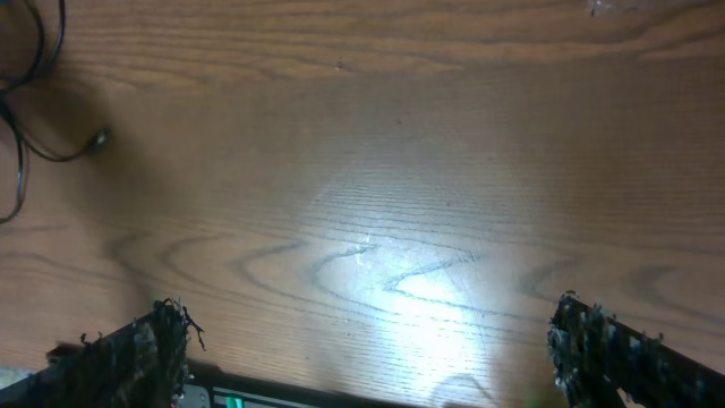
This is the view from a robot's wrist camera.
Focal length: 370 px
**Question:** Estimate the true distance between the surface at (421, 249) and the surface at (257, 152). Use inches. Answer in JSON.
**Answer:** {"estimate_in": 8.3}

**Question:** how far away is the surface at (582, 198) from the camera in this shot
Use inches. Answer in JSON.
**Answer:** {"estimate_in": 13.3}

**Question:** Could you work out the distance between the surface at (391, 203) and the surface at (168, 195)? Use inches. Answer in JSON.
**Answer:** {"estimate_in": 11.1}

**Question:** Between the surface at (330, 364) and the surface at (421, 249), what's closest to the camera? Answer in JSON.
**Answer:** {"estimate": "surface at (421, 249)"}

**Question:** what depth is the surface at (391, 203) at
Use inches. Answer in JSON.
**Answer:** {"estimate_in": 15.2}

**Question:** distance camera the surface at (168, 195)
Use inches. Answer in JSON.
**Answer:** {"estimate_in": 18.1}

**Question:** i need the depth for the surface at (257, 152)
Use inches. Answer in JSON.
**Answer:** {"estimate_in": 16.3}

